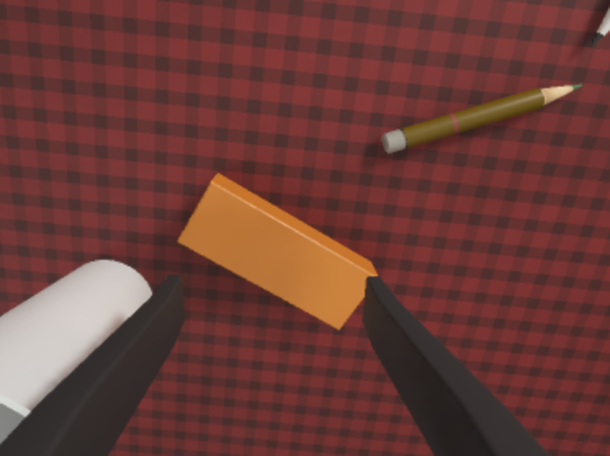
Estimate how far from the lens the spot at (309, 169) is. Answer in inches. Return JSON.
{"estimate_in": 8}
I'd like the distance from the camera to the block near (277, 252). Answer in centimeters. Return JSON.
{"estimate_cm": 19}
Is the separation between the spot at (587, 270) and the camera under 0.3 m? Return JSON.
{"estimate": true}
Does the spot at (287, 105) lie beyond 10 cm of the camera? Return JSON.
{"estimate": true}
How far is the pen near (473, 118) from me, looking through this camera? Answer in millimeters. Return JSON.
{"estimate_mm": 182}
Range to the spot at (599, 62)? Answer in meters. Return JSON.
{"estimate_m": 0.19}
